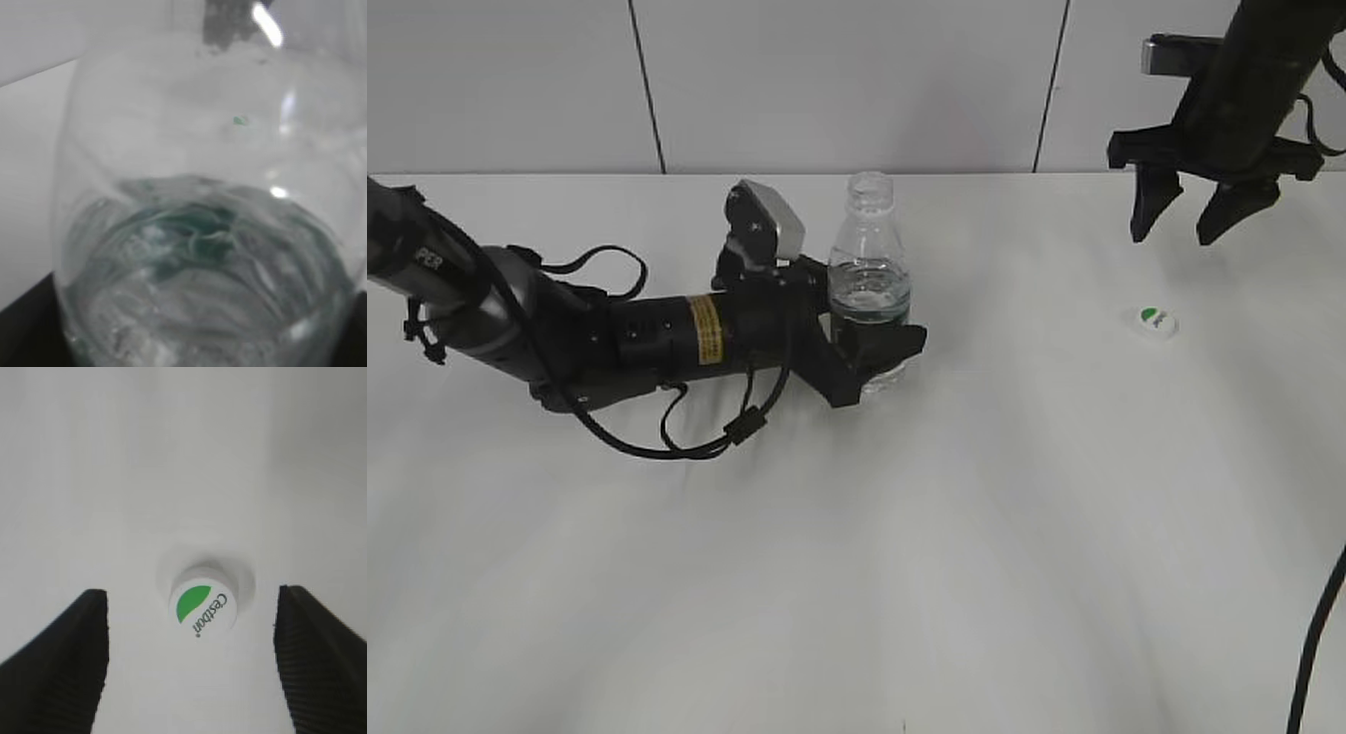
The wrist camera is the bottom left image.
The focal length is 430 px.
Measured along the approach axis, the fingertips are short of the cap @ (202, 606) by seven centimetres.
